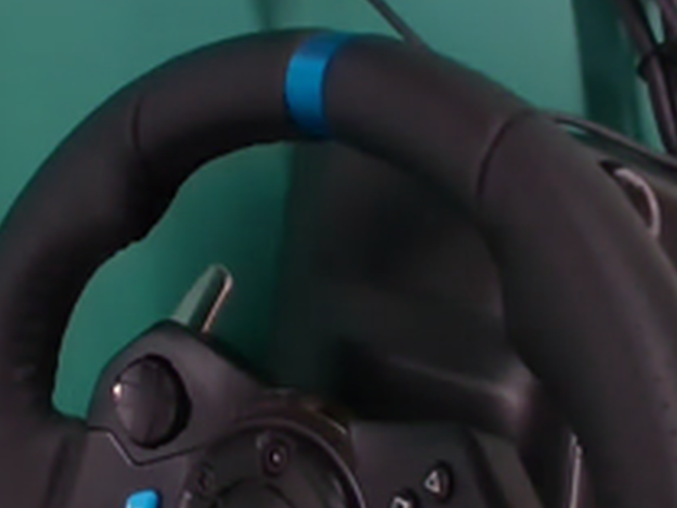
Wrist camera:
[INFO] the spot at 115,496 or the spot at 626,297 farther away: spot at 115,496
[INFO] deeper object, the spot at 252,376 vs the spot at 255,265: spot at 255,265
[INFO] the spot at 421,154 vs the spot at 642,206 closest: spot at 421,154
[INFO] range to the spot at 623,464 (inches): 12
